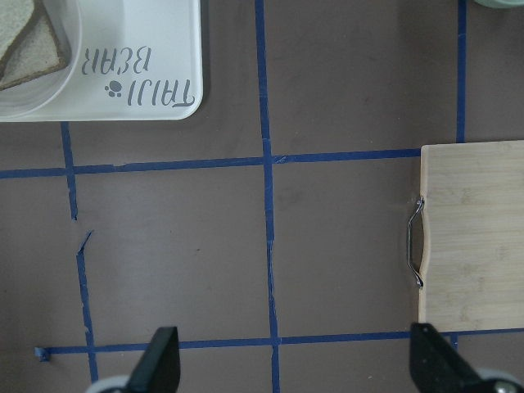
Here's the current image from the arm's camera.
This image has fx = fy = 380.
What forward distance along the tool axis separates the fingertips from the bread located at (37, 57)? Use a full sentence.

The axial distance from the jaws to the bread located at (37, 57) is 29.0 cm.

Tell me the end-effector-frame translation to the cutting board located at (472, 182). Use a full sentence.

Along the gripper's own axes, the cutting board located at (472, 182) is offset from the fingertips by 23.6 cm right, 4.2 cm up and 30.2 cm forward.

left or right for the bread located at (37, 57)
Use a full sentence.

For alignment with the bread located at (37, 57), the direction of travel is left.

Work out whether, in its camera frame, the gripper shifts up or down to point straight at the bread located at (37, 57). Use a full sentence.

For the jaws to point directly at the bread located at (37, 57), the camera frame direction is up.

